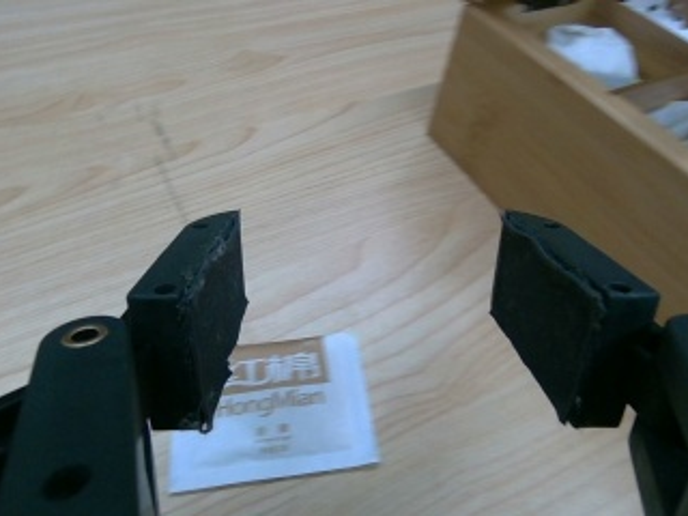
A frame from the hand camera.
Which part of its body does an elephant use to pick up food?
An elephant uses its trunk to pick up food.

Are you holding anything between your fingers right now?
No, nothing

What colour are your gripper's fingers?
Black

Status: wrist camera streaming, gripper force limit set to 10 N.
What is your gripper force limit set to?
10 N

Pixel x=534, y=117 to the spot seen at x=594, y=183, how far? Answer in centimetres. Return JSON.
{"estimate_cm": 3.8}

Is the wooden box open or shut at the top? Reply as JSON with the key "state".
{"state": "open"}

